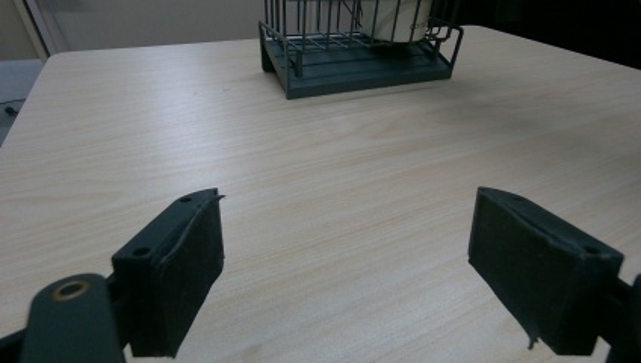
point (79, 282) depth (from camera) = 6 centimetres
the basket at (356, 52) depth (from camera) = 41 centimetres
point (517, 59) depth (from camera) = 54 centimetres
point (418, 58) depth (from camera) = 43 centimetres
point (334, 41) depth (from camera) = 42 centimetres
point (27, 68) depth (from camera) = 135 centimetres
